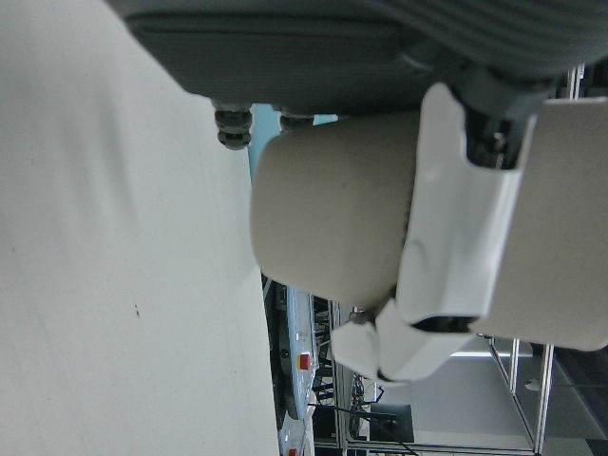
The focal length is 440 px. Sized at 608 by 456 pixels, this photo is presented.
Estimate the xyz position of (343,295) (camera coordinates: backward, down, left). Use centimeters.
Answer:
(-11.0, 1.7, -0.9)

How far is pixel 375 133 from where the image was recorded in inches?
4.14

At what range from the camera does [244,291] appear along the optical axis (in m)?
0.577

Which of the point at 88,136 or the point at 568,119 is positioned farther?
the point at 88,136

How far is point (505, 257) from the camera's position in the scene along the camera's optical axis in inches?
3.64

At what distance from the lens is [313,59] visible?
0.080 metres

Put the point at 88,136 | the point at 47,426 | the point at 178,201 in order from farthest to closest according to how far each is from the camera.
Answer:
the point at 178,201
the point at 88,136
the point at 47,426

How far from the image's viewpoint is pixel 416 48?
0.074 metres

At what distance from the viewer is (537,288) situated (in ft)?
0.305

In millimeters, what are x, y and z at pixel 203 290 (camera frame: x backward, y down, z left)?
(-442, 64, 102)

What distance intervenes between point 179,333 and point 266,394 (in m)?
0.331

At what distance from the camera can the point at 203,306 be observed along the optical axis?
0.440 metres

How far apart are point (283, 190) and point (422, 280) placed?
4.4 centimetres

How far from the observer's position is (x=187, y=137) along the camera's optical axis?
41.9 centimetres

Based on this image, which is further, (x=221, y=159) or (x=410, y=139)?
(x=221, y=159)

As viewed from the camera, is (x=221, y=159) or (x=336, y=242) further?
(x=221, y=159)

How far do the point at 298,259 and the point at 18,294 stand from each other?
0.177 meters

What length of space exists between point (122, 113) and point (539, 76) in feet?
0.992

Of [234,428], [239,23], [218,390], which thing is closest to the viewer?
[239,23]

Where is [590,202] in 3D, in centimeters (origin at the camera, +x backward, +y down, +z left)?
(-8.8, -0.5, -5.7)

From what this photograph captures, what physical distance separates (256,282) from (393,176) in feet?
1.803

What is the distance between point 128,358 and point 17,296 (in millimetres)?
112

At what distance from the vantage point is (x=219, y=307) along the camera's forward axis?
0.485m
